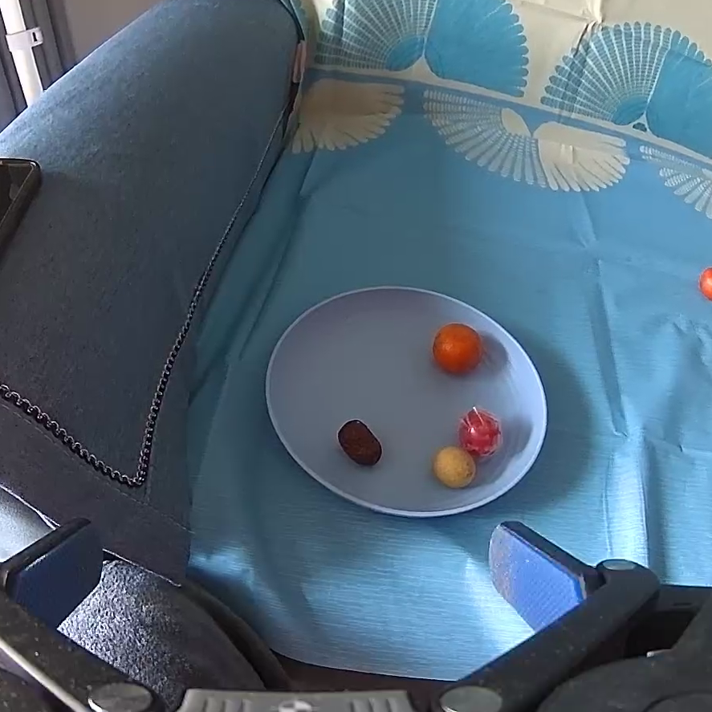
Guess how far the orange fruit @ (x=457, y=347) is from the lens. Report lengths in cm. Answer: 42.0 cm
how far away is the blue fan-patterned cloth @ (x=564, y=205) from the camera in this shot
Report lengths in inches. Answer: 22.6 in
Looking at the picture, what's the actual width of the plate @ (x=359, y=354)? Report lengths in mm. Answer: 194 mm
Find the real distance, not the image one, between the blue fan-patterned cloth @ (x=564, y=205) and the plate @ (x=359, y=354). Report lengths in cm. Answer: 32.3 cm
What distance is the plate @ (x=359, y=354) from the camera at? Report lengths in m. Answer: 0.436 m
